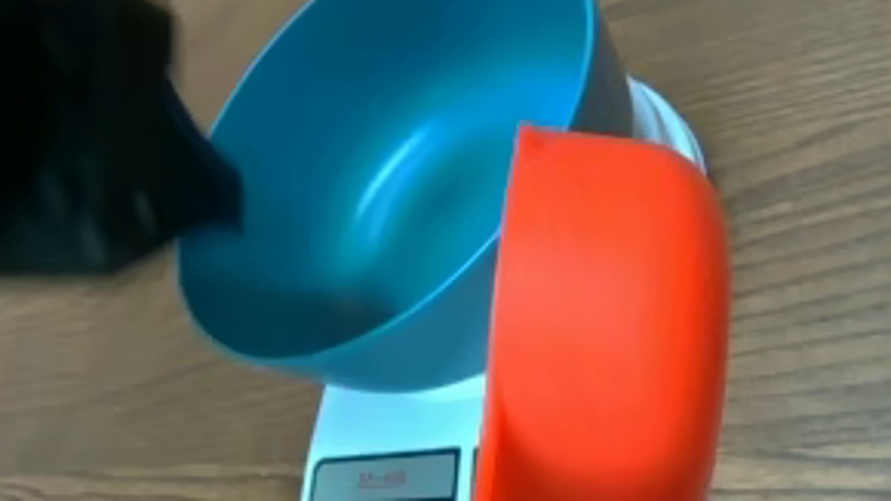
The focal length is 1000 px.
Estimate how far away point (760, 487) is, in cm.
29.9
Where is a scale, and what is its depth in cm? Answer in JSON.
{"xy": [388, 481], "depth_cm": 35.4}
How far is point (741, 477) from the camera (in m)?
0.30
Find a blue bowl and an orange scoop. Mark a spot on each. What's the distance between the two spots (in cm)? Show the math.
Blue bowl: pixel (450, 50), depth ≈ 37.6 cm
Orange scoop: pixel (612, 275), depth ≈ 11.5 cm
Offset across the image ≈ 10.7 cm
Depth offset = 37.6 − 11.5 = 26.1 cm
Total distance = √(offset across the image² + depth offset²) = √(10.7² + 26.1²) = 28.2 cm
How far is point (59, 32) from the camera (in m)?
0.21
